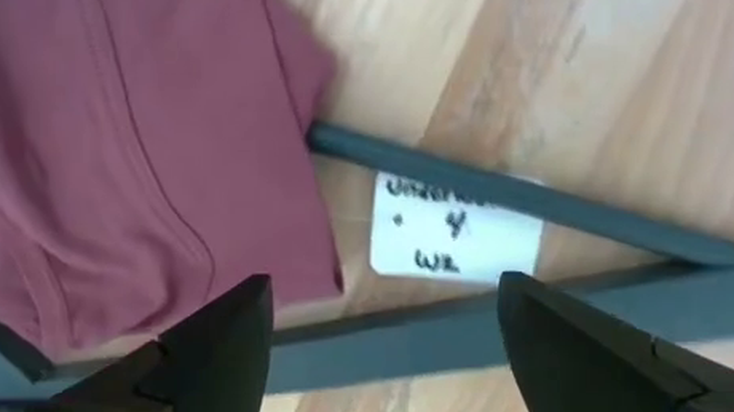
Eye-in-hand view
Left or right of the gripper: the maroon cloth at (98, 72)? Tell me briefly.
Left for the maroon cloth at (98, 72).
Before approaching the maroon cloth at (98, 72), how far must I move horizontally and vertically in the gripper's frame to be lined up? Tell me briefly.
It's 3.5 inches left and 1.4 inches up.
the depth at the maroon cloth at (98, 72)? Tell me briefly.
The maroon cloth at (98, 72) sits about 6.8 inches away.
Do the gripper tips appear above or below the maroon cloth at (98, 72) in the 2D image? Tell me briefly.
In the 2D image, the gripper tips are below the maroon cloth at (98, 72).
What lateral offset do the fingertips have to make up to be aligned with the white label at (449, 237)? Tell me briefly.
I'd say 1.0 inches right.
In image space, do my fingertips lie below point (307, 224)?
Yes.
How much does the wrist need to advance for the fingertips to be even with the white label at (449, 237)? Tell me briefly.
Around 2.1 inches to go.
